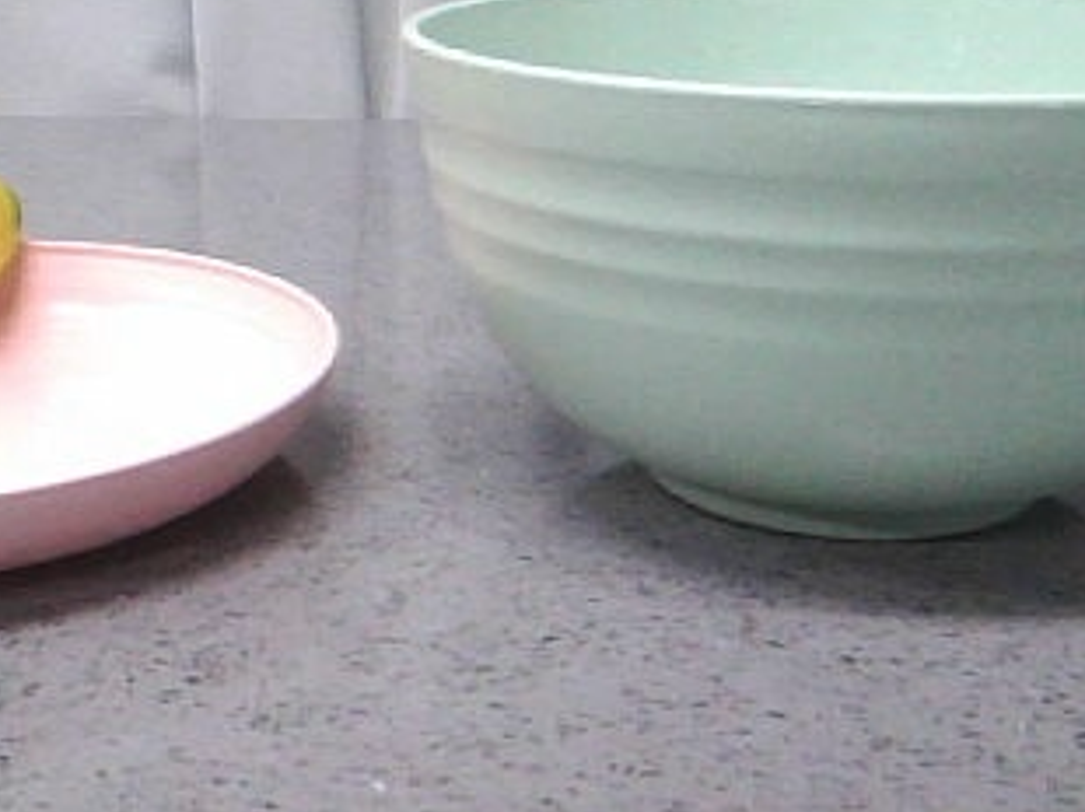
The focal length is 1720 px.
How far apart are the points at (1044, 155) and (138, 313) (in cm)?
26.1
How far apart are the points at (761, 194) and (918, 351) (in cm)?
3.8
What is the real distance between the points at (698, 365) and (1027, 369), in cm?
5.5
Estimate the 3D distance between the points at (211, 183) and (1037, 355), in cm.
61.7
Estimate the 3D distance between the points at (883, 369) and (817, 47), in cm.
18.9
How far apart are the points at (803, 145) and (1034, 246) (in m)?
0.041
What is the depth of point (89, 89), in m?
0.833
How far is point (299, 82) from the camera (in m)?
0.830
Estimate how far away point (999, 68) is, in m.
0.436
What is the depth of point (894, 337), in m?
0.288
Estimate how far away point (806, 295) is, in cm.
28.7
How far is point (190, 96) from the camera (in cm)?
83.7
